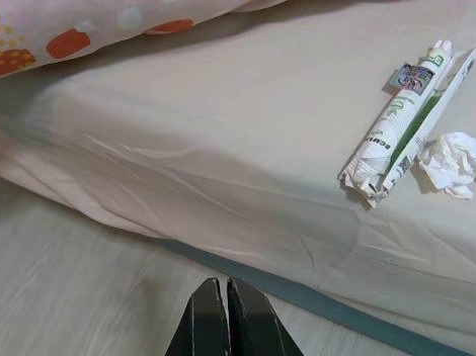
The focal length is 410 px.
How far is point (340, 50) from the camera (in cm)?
31.0
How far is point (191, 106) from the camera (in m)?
0.311
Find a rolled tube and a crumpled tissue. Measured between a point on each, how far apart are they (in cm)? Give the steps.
Rolled tube: pixel (400, 127), depth ≈ 27.7 cm
Crumpled tissue: pixel (462, 162), depth ≈ 26.3 cm
Difference in the image plane ≈ 4.2 cm
Depth difference = 27.7 − 26.3 = 1.4 cm
Total distance = √(difference in the image plane² + depth difference²) = √(4.2² + 1.4²) = 4.4 cm
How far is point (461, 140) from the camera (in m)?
0.266
